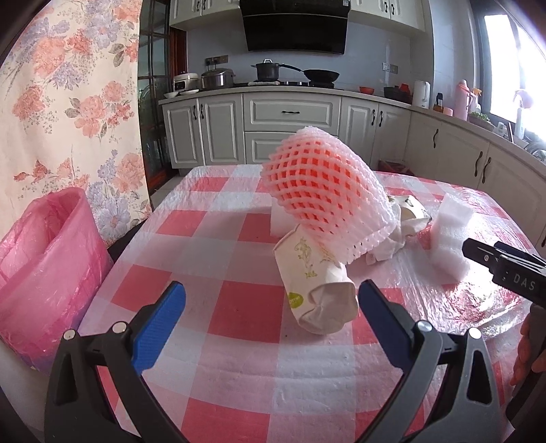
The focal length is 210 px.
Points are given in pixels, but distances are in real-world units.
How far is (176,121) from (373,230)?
1.911m

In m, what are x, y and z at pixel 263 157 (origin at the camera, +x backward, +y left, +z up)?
(-1.666, 0.066, 0.545)

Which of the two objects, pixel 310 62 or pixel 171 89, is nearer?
pixel 310 62

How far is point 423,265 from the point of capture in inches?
7.54

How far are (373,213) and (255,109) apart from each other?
62.45 inches

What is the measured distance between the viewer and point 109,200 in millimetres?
445

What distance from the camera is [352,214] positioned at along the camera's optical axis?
0.432 feet

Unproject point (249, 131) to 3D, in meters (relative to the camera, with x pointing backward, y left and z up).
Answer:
(-1.544, 0.174, 0.738)

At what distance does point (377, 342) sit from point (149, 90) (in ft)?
7.553

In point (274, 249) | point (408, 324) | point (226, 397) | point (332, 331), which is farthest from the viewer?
point (274, 249)

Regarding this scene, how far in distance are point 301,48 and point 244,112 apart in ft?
2.854

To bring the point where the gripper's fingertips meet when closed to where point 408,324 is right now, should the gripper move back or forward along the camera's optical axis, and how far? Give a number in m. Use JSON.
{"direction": "back", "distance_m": 0.065}

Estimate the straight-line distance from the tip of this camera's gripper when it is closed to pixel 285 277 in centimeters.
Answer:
4.7

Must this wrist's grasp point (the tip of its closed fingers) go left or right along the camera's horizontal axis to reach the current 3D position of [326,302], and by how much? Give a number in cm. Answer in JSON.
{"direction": "right", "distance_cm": 3.7}

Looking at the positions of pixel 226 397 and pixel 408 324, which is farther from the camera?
pixel 226 397

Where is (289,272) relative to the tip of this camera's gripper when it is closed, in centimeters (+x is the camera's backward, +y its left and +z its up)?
(-4.5, -1.5, -0.6)

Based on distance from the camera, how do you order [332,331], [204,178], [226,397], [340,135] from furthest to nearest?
[340,135], [204,178], [332,331], [226,397]

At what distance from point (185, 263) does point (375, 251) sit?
194 mm

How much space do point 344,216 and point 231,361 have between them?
13.0 centimetres

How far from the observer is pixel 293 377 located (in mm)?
117

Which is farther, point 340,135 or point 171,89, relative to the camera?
point 171,89

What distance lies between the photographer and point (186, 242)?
233mm

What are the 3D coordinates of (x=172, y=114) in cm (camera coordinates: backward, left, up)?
(-151.3, 87.0, 96.5)

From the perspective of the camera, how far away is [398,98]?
1.288m

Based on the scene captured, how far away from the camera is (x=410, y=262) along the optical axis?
0.649ft

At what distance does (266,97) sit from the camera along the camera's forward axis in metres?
1.375

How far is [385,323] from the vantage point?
76mm
